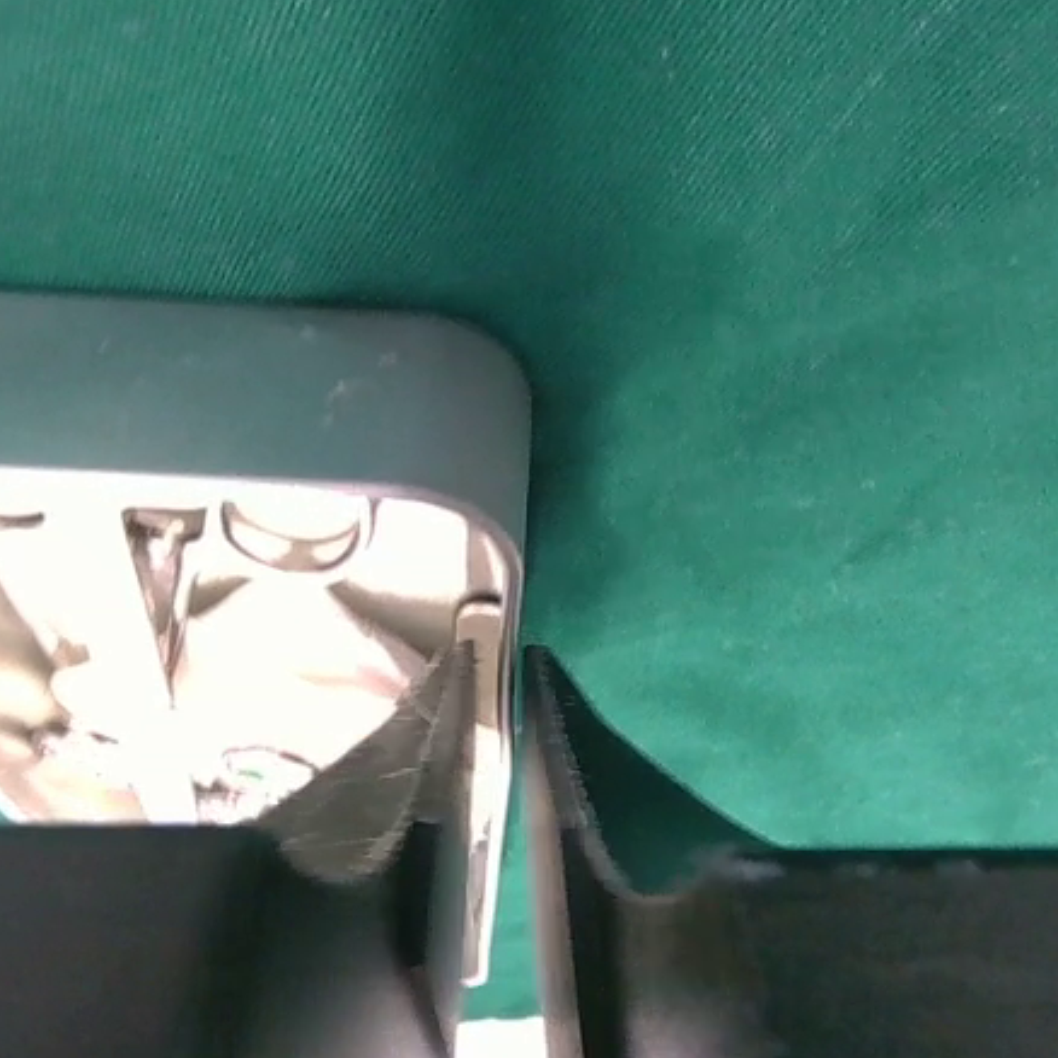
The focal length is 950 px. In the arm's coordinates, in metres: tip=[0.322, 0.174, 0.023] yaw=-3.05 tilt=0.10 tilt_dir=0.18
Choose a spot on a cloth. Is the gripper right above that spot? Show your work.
Cloth: pixel (861, 262)
Where the gripper would land: (507, 598)
Offset right in the image ~ 0.038 m
Offset up in the image ~ 0.068 m
Image right, in the arm's axes = (cos(yaw), sin(yaw)) = (cos(-3.05), sin(-3.05)) = (-0.996, -0.091)
Image up, in the arm's axes = (-sin(yaw), cos(yaw)) = (0.091, -0.996)
Move = offset right * image right + offset up * image up = 0.038 * (-0.996, -0.091) + 0.068 * (0.091, -0.996) = (-0.032, -0.071) m
Goal = tip + move = (0.322, 0.174) + (-0.032, -0.071) = (0.290, 0.103) m
Distance to move = sqrt((-0.032)**2 + (-0.071)**2) = 0.078 m
Lined up (within 0.02 m)? 0.078 >= 0.02, so no
